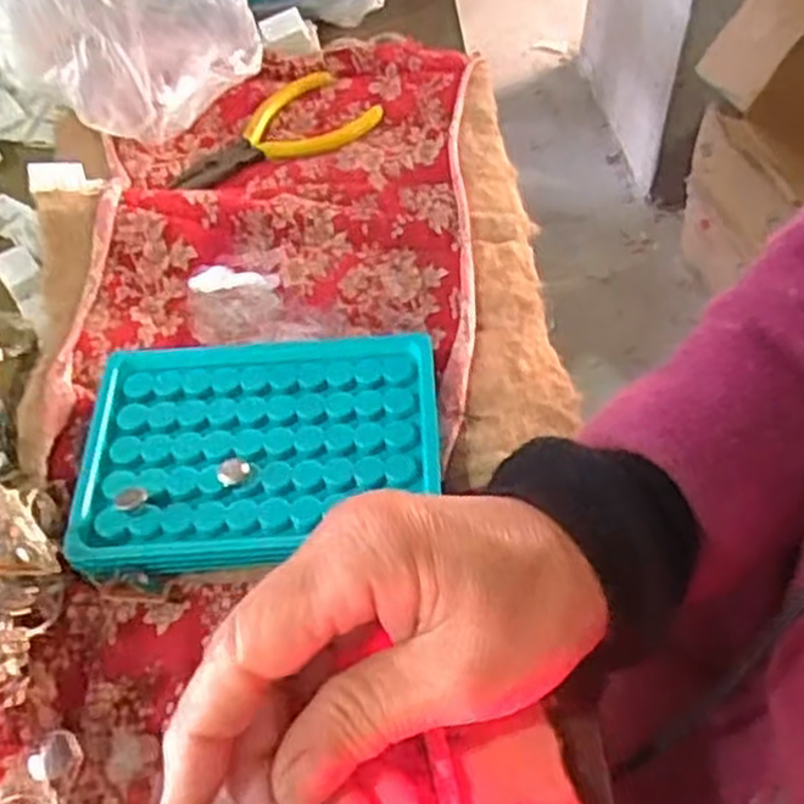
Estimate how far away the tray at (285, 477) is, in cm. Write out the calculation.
Edges: (77, 472), (440, 449)
Actual size across the view ~ 14.3 cm
Size in pixels = sqrt((440 - 77)**2 + (472 - 449)**2) = 364 px
Focal length ~ 890 px
Distance = focal length * actual size / size in pixels = 890 * 14.3 / 364 = 35.0 cm
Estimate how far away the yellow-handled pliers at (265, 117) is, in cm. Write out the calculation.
Edges: (170, 186), (383, 110)
Actual size across the view ~ 12.4 cm
Size in pixels = sqrt((383 - 170)**2 + (186 - 110)**2) = 226 px
Distance = focal length * actual size / size in pixels = 890 * 12.4 / 226 = 48.8 cm
